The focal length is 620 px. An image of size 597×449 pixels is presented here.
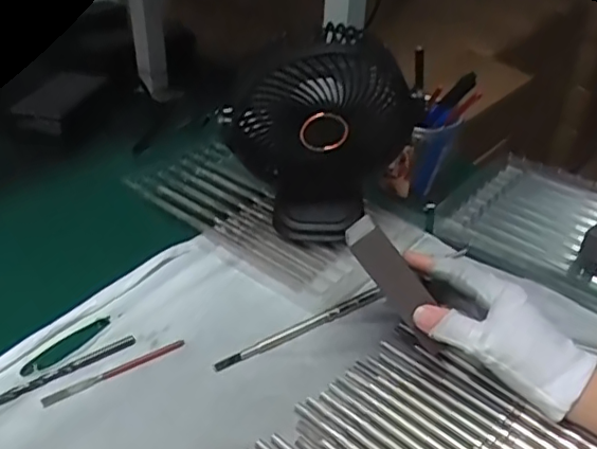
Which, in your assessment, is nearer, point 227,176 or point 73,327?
point 73,327

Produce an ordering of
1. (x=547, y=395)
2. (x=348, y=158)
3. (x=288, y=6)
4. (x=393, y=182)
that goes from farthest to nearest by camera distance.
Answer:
1. (x=288, y=6)
2. (x=393, y=182)
3. (x=348, y=158)
4. (x=547, y=395)

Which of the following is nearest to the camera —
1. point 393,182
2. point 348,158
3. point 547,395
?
point 547,395

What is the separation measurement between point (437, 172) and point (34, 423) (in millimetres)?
442

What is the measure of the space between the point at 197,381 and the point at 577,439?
26.6cm

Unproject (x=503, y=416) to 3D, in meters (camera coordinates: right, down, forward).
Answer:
(0.142, 0.134, 0.431)

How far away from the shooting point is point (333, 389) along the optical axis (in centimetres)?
45.2

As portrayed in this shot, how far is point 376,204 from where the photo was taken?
0.65 m

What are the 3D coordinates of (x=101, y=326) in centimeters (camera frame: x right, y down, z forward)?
(-15.7, 8.1, 49.4)

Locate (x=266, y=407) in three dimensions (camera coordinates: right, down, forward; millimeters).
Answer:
(-23, 129, 439)

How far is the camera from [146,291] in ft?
1.74

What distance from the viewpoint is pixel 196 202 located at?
63.2 centimetres

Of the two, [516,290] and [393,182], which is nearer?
[516,290]

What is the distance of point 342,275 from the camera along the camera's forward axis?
0.54m

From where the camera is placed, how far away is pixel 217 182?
2.185ft

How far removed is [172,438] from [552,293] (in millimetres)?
334

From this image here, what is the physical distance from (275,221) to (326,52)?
0.610 feet

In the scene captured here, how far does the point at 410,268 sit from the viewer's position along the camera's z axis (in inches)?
18.14

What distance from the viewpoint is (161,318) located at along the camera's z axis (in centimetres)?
50.7

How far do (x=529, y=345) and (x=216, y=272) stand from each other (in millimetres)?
277

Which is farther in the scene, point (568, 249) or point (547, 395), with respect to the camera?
point (568, 249)

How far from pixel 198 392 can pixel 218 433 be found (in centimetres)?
4.2

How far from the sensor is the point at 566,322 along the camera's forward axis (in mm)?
506
